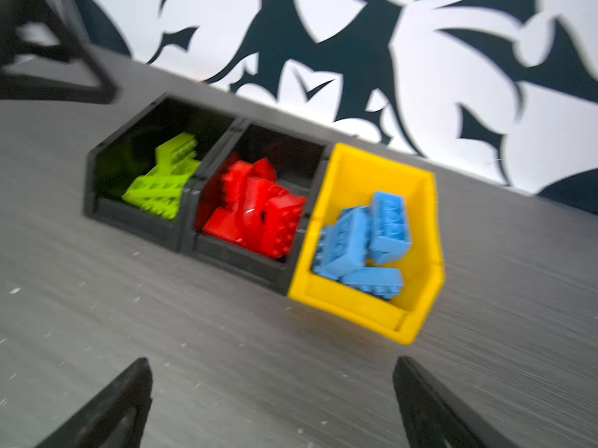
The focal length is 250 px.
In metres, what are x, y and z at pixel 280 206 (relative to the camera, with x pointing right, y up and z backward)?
(-0.020, 0.016, -0.251)

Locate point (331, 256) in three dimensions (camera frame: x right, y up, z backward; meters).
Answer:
(0.031, -0.030, -0.252)

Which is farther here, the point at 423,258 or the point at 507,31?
the point at 507,31

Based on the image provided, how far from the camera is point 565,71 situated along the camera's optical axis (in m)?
0.37

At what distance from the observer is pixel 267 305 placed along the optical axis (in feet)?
0.88

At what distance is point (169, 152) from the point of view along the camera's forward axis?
31.5 cm

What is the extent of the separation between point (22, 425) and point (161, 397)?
0.10 m

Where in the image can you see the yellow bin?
(422, 217)

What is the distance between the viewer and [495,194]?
17.73 inches

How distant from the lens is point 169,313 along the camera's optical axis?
0.25 metres

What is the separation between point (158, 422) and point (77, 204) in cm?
27.0

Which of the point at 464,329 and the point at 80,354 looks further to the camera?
the point at 464,329

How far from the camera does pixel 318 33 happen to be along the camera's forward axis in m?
0.42

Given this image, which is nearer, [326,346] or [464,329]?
[326,346]

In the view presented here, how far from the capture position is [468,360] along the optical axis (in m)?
0.27

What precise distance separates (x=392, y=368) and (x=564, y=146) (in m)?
0.43

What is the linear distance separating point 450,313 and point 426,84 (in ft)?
1.07

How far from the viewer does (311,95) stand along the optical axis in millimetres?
483
